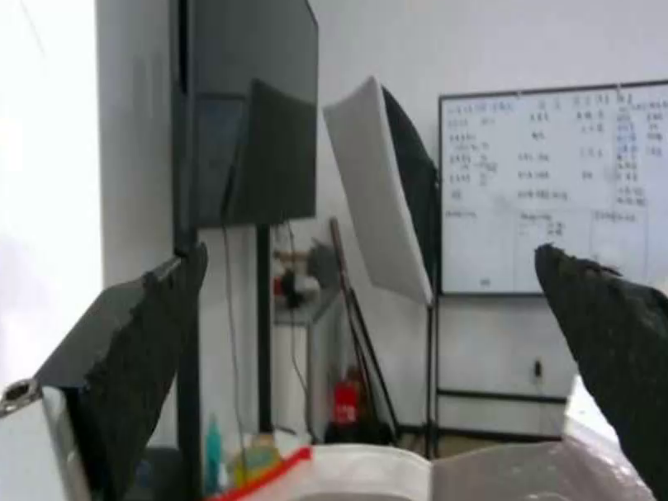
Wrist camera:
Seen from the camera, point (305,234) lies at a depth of 3.02 m.
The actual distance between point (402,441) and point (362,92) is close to 2.01 m.
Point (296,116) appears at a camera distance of 1.35 m.
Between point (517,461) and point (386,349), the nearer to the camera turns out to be point (517,461).
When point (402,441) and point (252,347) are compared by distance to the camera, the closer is point (252,347).
